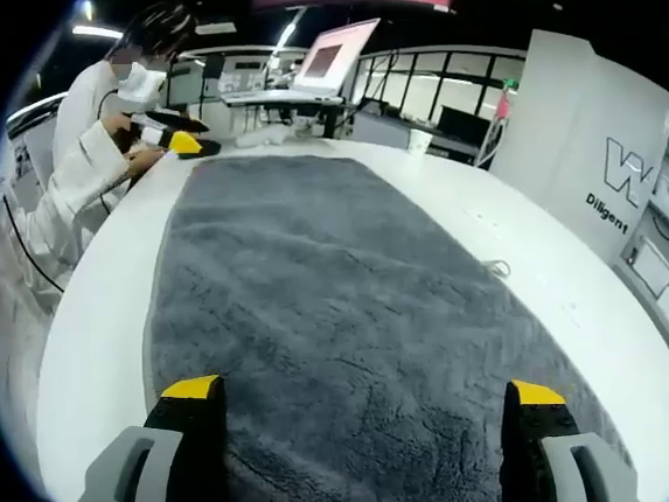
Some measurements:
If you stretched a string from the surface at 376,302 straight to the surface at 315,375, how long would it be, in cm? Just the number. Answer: 7.6
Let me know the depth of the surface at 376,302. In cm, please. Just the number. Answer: 18.1
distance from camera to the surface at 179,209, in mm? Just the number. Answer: 253
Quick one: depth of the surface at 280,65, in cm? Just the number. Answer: 478.0
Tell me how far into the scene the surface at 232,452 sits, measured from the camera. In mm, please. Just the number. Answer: 82
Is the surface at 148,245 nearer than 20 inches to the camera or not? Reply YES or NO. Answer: YES
